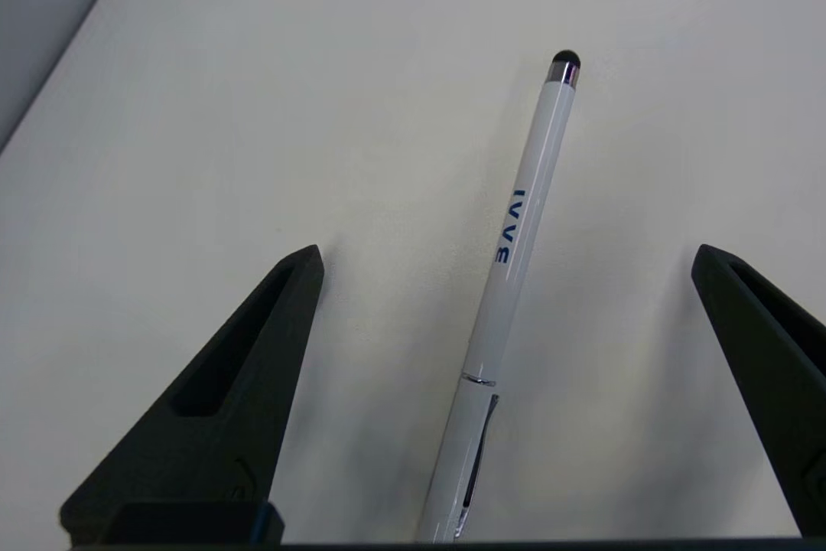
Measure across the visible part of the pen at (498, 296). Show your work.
Physical span ≈ 1.0 cm
Opposite edges: (483, 292), (519, 302)
Apparent span = √((519 − 483)² + (302 − 292)²) = 37 px
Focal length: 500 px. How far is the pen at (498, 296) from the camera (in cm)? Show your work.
Depth = focal length × physical span ÷ apparent span = 500 × 1.0 ÷ 37 = 13.5 cm
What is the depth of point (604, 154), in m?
0.141
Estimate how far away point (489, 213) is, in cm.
13.9
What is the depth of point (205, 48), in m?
0.140
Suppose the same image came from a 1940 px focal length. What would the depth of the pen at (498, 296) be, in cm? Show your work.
Depth = focal length × physical span ÷ apparent span = 1940 × 1.0 ÷ 37 = 52.4 cm
